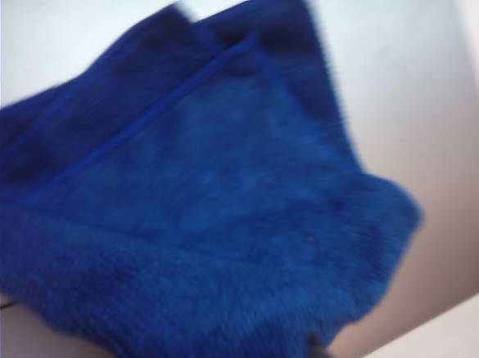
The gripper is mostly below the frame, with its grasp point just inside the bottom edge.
The left/right gap between the gripper fingers and the rag at (205,212) measures 0.7 in to the left.
The gripper's remaining advance to be level with the rag at (205,212) is 2.8 in.
